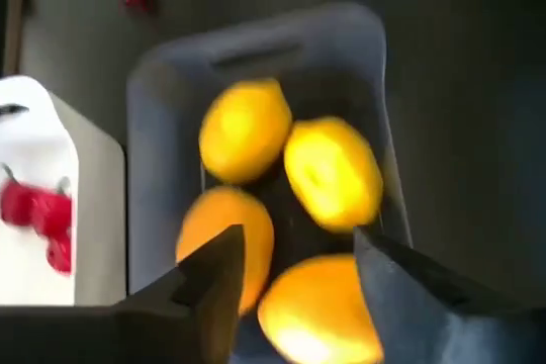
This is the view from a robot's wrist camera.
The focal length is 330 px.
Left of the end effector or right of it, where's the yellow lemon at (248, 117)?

left

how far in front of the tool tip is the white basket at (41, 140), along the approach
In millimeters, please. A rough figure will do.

156

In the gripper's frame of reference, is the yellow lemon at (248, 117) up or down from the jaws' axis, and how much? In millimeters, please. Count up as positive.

27

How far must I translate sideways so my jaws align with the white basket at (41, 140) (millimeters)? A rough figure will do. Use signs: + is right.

-194

